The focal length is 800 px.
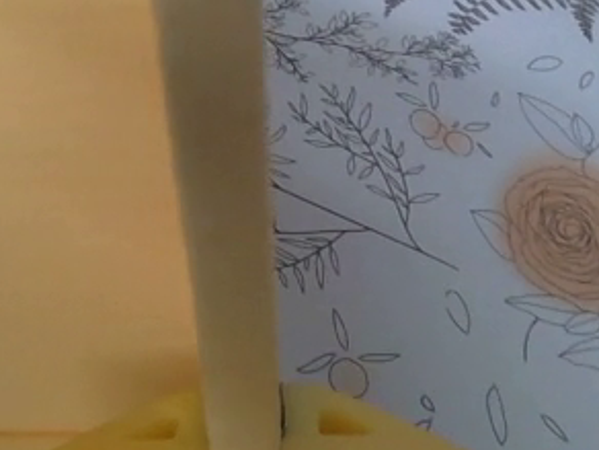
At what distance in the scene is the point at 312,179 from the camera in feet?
0.684

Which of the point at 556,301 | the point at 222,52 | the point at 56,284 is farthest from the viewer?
the point at 556,301

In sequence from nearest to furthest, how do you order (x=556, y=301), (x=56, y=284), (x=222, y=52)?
(x=222, y=52)
(x=56, y=284)
(x=556, y=301)

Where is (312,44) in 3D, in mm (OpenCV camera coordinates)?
(4, -52, 230)

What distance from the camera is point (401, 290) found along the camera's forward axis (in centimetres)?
20.0

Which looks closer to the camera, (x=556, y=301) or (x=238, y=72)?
(x=238, y=72)

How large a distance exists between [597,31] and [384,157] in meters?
0.095

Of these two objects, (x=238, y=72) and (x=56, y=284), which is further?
(x=56, y=284)

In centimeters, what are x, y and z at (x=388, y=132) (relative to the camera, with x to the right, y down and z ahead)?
(2.4, -2.6, 22.1)

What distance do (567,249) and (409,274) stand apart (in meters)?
0.046

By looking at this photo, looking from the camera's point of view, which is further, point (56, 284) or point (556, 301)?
point (556, 301)

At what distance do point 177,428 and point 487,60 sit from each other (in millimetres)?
187

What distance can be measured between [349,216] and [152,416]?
0.411 ft

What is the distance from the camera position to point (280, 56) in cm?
22.5

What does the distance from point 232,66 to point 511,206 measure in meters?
0.180

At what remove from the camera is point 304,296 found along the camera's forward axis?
7.62 inches

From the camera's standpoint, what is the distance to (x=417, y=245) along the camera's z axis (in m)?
0.207

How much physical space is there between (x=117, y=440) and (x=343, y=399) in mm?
24

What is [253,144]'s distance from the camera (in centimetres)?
5.3

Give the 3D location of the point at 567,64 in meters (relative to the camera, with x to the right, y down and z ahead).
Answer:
(0.082, -0.049, 0.249)

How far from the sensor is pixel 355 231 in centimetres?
20.5

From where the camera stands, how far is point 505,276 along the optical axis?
0.686ft

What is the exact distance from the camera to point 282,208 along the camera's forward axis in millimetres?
203
